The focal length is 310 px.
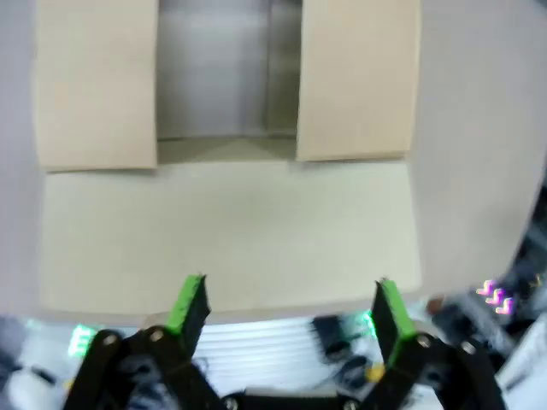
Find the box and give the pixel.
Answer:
[230, 231]

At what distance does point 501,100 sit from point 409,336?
1.700 feet

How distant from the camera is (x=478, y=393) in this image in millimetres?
70

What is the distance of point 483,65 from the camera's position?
37.3cm

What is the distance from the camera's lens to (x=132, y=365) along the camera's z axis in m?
0.093

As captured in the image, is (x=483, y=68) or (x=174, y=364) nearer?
(x=174, y=364)

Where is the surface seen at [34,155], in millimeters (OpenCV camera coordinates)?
(-305, -82, 293)

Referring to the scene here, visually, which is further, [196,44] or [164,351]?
[196,44]

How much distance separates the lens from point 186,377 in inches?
3.18

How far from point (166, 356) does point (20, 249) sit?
397mm

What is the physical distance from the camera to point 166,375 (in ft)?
0.268

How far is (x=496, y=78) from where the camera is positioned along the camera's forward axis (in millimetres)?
388

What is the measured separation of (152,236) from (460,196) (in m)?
0.474

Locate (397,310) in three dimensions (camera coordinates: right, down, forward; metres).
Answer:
(0.049, 0.037, 0.118)

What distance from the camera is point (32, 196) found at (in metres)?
0.310

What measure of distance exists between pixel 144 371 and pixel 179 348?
0.067ft

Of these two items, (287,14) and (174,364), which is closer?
(174,364)

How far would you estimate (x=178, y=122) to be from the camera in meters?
0.323
